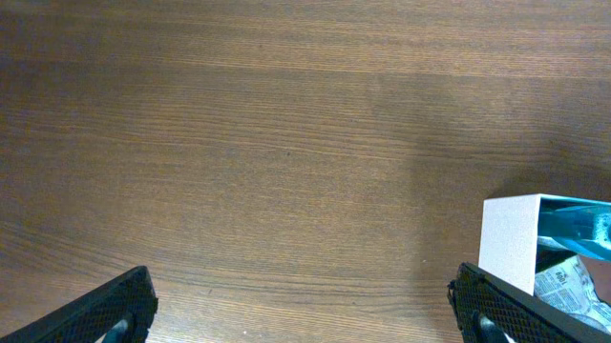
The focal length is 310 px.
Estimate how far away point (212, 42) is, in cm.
40.0
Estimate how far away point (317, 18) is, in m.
0.39
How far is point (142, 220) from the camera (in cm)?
37.3
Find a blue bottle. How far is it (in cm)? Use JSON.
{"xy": [576, 225], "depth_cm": 22.2}
